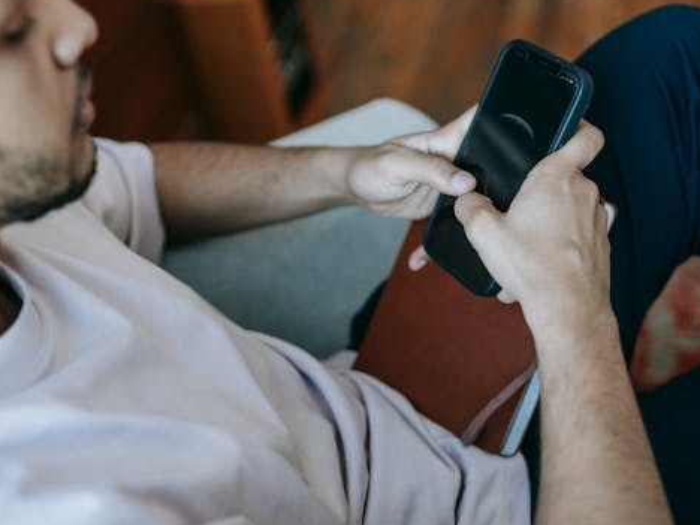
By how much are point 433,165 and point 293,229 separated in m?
0.29

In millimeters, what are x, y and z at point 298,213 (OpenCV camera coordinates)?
(-61, -58, 1120)

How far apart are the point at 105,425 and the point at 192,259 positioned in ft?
1.56

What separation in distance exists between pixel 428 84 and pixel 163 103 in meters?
0.67

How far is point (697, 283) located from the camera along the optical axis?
164 cm

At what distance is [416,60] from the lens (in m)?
2.42

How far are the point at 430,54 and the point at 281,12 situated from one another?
0.46m

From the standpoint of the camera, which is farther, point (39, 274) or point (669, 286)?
point (669, 286)

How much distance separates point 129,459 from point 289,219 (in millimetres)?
505

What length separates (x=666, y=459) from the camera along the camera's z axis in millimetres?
919

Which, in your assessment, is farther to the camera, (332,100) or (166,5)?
(332,100)

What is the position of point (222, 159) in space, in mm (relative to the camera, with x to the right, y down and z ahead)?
(-151, -122, 1119)

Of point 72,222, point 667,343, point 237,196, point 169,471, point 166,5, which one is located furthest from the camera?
point 166,5

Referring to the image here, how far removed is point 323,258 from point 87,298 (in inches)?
15.9

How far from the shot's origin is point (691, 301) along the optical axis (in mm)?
1619

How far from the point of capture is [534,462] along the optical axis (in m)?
0.93

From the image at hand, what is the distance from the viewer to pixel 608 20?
235 cm

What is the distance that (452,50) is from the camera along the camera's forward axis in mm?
2412

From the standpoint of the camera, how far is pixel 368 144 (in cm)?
120

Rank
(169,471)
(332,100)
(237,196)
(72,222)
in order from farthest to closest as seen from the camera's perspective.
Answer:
1. (332,100)
2. (237,196)
3. (72,222)
4. (169,471)

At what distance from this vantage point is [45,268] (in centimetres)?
79

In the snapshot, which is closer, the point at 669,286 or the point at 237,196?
the point at 237,196

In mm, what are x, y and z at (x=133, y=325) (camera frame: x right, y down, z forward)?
(-179, 52, 785)
